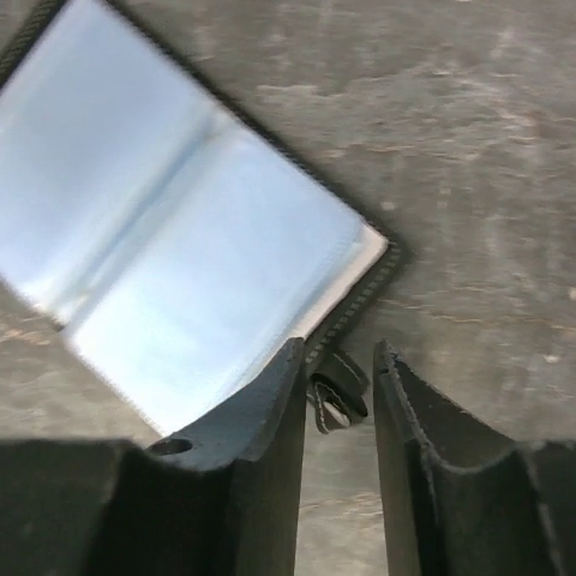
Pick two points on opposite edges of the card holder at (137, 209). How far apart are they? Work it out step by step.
Actual size ≈ 10.0 cm
Edge pixels: (60, 325), (241, 112)
Size in pixels = √((241 − 60)² + (325 − 112)²) = 280 px
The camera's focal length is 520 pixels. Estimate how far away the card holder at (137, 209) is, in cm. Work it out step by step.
Depth = focal length × actual size / size in pixels = 520 × 10.0 / 280 = 18.6 cm
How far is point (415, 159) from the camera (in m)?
0.181
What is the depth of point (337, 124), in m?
0.182
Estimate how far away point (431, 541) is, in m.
0.063
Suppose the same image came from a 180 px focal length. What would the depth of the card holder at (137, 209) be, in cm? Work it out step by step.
Depth = focal length × actual size / size in pixels = 180 × 10.0 / 280 = 6.4 cm
